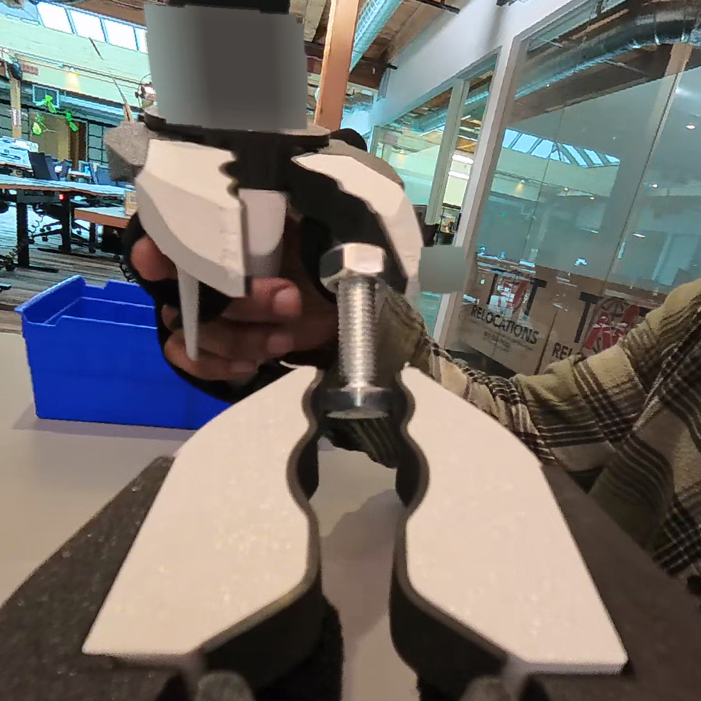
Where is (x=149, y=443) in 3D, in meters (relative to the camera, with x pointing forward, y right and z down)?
(0.472, -0.185, 0.091)

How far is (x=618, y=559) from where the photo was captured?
0.072 metres

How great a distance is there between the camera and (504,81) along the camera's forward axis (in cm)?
403.2

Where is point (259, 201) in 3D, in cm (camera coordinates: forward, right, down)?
(21.5, -3.6, -5.6)

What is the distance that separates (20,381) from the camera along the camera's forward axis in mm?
557

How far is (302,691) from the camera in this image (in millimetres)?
239

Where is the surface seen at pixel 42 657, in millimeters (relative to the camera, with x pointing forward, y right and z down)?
(58, -37, 37)

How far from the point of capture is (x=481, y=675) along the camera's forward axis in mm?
61

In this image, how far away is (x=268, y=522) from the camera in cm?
7.8

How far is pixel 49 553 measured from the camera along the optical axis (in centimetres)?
30.7

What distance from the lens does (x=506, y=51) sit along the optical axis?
4015 mm

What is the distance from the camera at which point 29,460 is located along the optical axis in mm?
406
